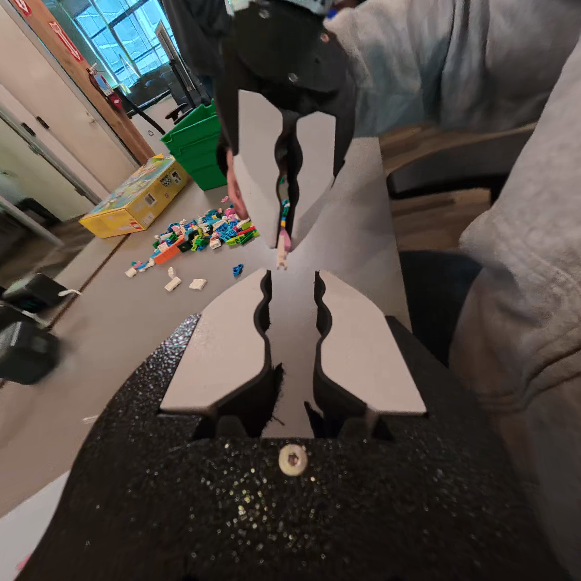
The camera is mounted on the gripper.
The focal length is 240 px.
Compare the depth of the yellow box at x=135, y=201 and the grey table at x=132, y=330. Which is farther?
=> The yellow box.
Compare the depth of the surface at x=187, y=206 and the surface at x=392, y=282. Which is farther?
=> The surface at x=187, y=206.
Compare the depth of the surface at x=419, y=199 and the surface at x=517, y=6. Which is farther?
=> The surface at x=419, y=199.
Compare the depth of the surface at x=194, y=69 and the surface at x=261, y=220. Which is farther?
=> The surface at x=194, y=69.
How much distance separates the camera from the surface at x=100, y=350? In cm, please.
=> 34.5 centimetres.
